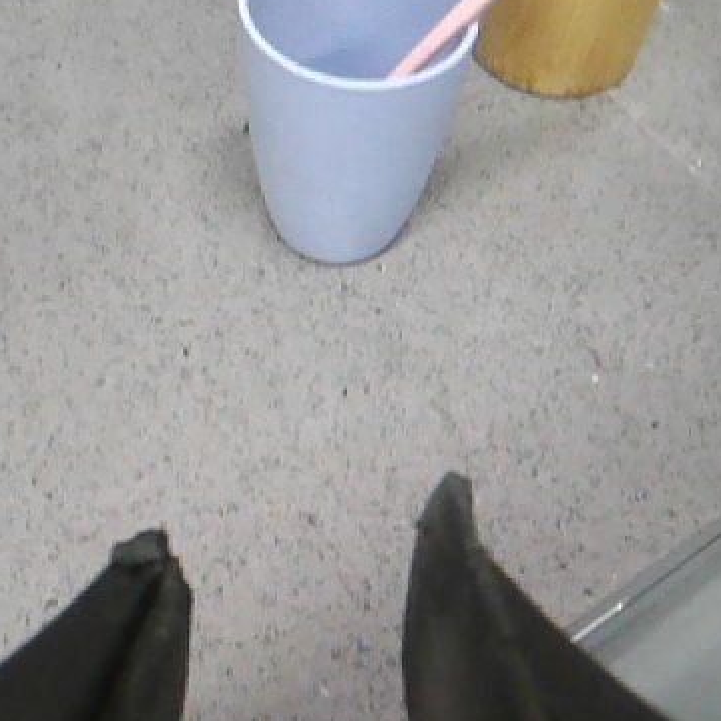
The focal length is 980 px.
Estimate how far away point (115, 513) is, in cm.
33.6
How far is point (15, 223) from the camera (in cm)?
39.8
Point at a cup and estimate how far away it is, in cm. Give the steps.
Location: (348, 137)
Endpoints: (250, 102), (454, 102)
Span in the image = 454 - 250 = 204 px
True span ~ 6.8 cm
Distance = focal length * true span / span in the image = 980 * 6.8 / 204 = 32.7 cm
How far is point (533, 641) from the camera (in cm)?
9.2
